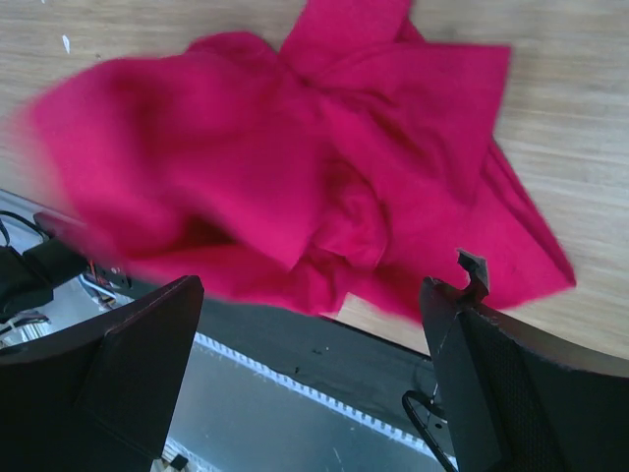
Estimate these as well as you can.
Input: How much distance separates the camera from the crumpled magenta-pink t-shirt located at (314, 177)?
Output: ~25.5 centimeters
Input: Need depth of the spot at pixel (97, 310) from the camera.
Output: ~64.0 centimeters
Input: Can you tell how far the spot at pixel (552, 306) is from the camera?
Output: ~25.3 centimeters
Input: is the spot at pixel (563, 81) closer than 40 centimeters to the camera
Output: yes
